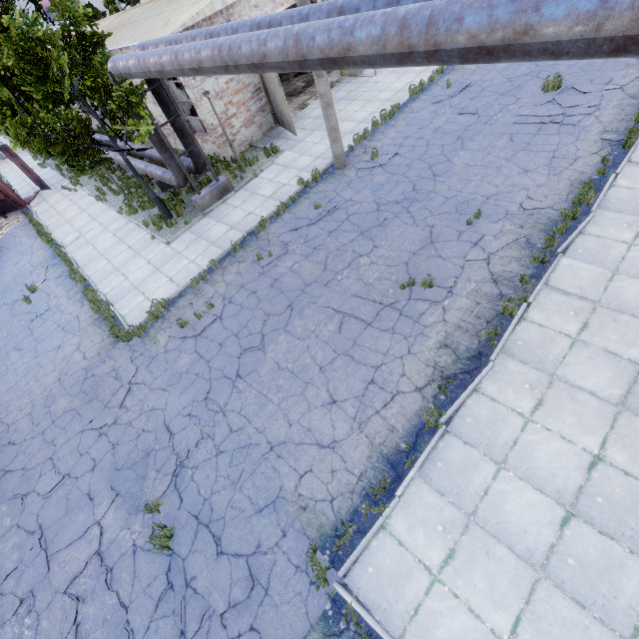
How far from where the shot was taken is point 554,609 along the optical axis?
4.25 m

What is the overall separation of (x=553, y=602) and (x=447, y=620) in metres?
1.42

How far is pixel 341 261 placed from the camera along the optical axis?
9.46 meters

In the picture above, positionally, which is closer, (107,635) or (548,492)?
(548,492)

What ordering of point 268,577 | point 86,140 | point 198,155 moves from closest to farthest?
point 268,577 < point 86,140 < point 198,155

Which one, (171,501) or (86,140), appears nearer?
(171,501)

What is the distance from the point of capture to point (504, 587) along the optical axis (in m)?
4.50

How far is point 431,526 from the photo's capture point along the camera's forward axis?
16.9 feet

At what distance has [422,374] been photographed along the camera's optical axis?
669 cm

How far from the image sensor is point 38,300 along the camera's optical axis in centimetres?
1312

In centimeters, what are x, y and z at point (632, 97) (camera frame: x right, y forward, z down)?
(1007, 1028, -715)

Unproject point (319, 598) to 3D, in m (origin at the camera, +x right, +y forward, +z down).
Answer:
(-0.01, 4.99, 4.36)

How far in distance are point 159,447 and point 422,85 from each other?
57.9ft

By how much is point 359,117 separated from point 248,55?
11091 millimetres

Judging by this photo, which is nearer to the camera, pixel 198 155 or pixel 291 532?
pixel 291 532

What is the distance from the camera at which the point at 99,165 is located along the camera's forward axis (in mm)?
11383

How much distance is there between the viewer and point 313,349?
25.7 feet

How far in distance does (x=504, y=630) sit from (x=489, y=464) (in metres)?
2.09

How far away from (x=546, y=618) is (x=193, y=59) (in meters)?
11.3

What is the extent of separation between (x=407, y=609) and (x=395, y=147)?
13.5 meters

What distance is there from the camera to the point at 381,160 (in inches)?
480

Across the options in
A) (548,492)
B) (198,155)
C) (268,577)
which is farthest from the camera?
(198,155)

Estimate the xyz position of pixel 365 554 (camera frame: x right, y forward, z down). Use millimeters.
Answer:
(749, 5156, 3795)
